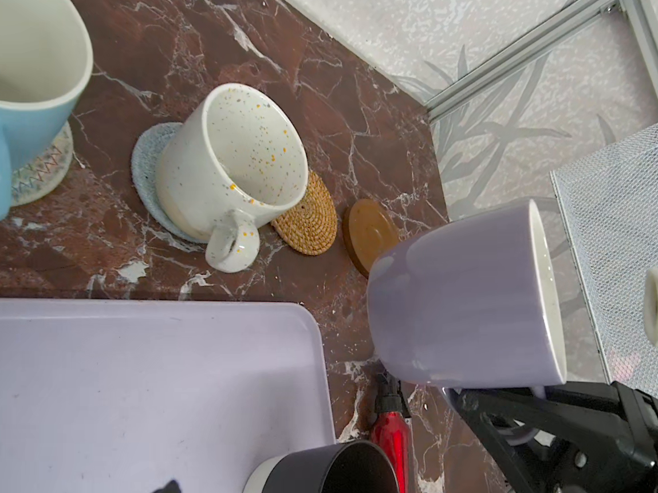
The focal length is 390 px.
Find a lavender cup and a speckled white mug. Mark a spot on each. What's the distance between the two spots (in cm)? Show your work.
Lavender cup: pixel (466, 326), depth: about 17.9 cm
Speckled white mug: pixel (221, 192), depth: about 26.2 cm
Difference in the image plane: about 16.4 cm
Depth difference = 26.2 - 17.9 = 8.3 cm
Straight-line distance = sqrt(difference in the image plane^2 + depth difference^2) = sqrt(16.4^2 + 8.3^2) = 18.4 cm
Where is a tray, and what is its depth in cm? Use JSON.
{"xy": [8, 416], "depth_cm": 22.0}
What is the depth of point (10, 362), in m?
0.226
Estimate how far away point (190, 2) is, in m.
0.395
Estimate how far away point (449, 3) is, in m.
0.624
